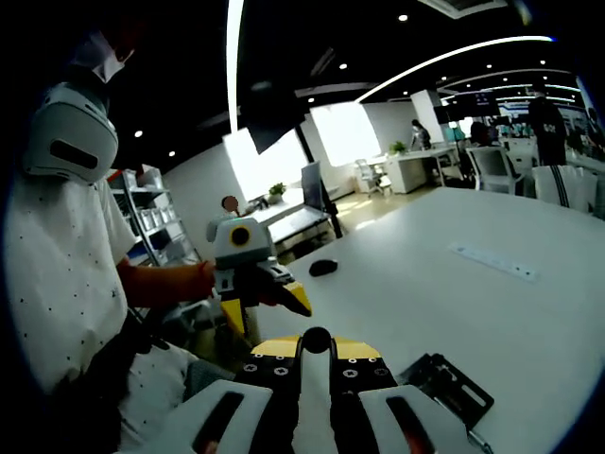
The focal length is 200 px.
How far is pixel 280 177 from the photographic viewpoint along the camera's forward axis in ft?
13.59

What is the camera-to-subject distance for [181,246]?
7.756ft

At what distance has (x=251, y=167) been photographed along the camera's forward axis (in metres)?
3.95

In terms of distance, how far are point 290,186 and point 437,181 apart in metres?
3.31

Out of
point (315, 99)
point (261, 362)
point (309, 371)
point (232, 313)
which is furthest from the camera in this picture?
point (315, 99)

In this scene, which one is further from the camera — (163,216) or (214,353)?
(163,216)

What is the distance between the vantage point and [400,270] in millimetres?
520

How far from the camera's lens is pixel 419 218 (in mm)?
759

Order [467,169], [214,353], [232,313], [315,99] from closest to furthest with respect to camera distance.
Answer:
[232,313] → [214,353] → [467,169] → [315,99]

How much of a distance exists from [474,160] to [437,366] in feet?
6.86

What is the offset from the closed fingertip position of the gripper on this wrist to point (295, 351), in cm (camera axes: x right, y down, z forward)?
(-1.2, -1.0, -4.0)

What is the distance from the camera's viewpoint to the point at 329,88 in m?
3.45

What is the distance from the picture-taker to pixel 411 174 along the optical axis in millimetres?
3569

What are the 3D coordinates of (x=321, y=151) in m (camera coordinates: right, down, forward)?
(0.238, -2.136, 4.423)

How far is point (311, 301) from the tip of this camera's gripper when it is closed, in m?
0.43

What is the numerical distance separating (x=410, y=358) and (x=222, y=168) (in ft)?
14.55

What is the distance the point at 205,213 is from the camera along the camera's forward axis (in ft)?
12.55

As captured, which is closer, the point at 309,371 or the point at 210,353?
the point at 309,371

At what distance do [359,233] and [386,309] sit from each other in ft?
1.58

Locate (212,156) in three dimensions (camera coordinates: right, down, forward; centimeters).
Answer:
(-214.5, -183.7, 366.0)

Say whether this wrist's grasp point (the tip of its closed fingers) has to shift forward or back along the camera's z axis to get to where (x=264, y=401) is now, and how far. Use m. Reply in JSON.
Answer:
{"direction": "back", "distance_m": 0.079}

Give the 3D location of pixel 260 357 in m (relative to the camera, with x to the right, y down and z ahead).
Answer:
(-0.023, 0.051, 0.076)

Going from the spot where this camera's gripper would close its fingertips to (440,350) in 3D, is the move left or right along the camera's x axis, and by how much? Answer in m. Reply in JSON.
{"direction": "right", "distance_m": 0.223}

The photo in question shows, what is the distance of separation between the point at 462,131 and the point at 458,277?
3952mm

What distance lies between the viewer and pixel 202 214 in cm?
381.2

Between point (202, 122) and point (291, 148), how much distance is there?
2.03 meters
